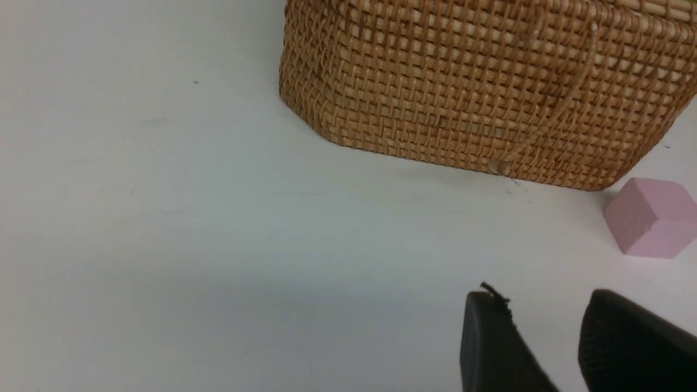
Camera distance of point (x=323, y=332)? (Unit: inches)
approx. 8.6 in
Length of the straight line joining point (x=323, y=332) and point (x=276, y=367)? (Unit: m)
approx. 0.026 m
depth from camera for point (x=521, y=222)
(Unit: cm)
approx. 29.5 cm
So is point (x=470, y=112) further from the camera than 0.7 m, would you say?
no
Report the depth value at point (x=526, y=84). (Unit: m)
approx. 0.274 m
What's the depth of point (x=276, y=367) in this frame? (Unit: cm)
approx. 20.3 cm
